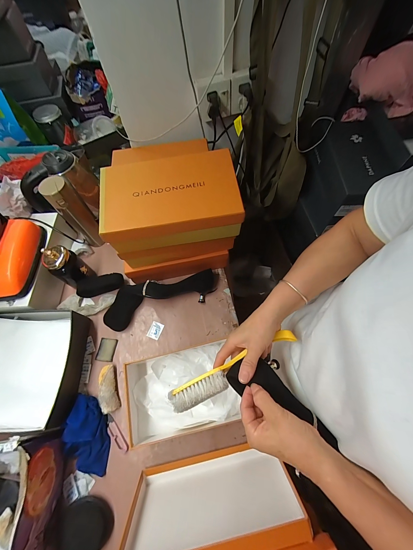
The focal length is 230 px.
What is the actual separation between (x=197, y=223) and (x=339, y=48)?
616mm

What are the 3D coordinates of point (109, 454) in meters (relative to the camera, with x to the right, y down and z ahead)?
(-0.220, 0.409, 0.512)

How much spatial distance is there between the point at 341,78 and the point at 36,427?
1.17 metres

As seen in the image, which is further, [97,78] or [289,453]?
[97,78]

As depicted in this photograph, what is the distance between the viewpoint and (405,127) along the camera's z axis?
1.992 ft

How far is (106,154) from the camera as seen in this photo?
768 mm

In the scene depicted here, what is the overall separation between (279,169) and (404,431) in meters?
0.76

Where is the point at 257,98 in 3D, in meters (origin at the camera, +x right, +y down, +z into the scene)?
(0.137, -0.478, 0.610)

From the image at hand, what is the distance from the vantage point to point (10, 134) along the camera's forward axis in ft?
2.46

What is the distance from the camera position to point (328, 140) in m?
0.69

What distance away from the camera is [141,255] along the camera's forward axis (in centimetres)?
55.2

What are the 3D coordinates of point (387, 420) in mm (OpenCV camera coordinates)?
(164, 132, 204)

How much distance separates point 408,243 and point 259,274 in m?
1.05

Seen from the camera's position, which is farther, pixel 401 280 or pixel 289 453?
pixel 289 453

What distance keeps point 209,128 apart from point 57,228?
54.4 centimetres

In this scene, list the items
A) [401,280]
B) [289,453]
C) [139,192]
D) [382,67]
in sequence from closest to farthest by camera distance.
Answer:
[401,280] → [289,453] → [139,192] → [382,67]

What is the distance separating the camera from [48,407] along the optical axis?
20.29 inches

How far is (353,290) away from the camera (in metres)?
0.27

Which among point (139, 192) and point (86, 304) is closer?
point (139, 192)

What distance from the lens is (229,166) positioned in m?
0.48

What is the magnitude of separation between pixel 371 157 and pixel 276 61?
1.242ft

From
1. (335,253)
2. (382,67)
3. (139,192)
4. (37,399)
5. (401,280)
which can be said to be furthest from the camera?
(382,67)

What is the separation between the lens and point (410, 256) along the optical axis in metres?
0.21
